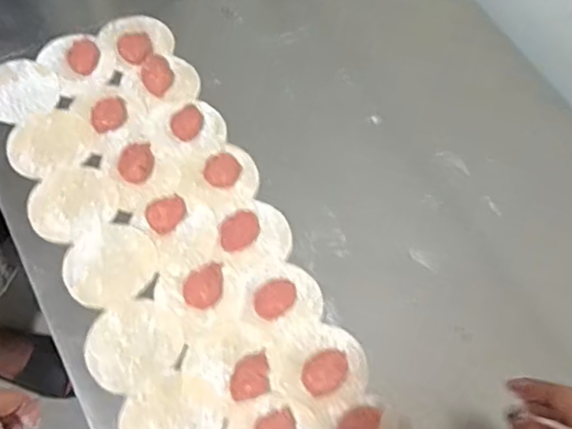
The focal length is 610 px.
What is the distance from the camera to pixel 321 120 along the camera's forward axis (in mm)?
681

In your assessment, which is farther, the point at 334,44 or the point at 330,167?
the point at 334,44

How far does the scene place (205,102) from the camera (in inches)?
26.52

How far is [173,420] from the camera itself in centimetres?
51.8

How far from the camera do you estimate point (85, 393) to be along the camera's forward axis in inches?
20.61

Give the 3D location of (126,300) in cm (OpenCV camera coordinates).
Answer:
(-14.6, 7.9, 56.2)

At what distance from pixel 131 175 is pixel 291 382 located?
0.253 m

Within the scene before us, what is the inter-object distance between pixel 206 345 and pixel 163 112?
258 millimetres

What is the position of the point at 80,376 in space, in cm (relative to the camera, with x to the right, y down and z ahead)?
(-17.6, 13.9, 52.7)

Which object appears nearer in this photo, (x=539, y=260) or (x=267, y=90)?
(x=539, y=260)

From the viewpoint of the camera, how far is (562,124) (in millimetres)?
650

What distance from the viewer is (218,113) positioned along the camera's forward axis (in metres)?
0.669

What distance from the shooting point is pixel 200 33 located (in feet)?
2.336

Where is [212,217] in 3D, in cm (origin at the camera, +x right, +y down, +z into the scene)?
(-7.2, 0.3, 60.3)

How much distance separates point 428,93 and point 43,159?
0.420 meters

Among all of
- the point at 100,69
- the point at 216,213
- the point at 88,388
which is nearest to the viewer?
the point at 88,388

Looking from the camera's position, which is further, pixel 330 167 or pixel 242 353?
pixel 330 167

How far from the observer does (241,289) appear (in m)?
0.575

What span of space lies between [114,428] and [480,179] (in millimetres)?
429

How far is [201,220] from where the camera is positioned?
1.973 ft

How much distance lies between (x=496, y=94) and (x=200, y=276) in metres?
0.383

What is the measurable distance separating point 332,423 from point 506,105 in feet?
1.278

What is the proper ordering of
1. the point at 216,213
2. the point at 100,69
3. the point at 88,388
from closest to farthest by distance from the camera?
the point at 88,388 < the point at 216,213 < the point at 100,69
